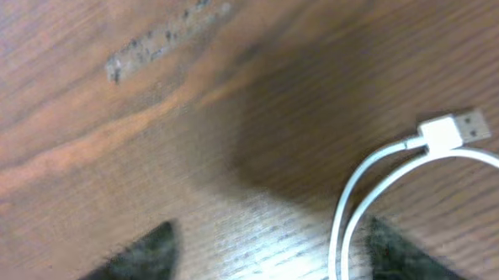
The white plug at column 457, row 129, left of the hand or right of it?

Right, judging by the image.

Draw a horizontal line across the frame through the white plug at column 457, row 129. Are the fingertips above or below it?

In the frame, the fingertips are below the white plug at column 457, row 129.

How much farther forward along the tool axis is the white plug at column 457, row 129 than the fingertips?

That'd be 1.8 in.

